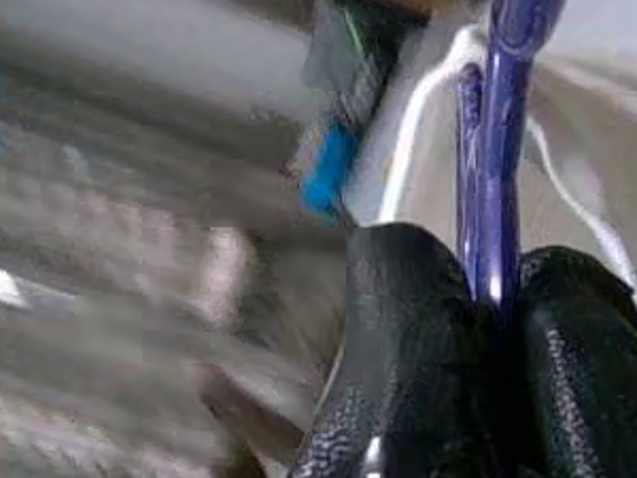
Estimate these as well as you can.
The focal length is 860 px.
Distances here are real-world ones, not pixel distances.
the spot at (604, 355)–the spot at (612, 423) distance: 0.3 in
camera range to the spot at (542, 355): 2.8 in
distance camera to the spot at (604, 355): 2.7 in
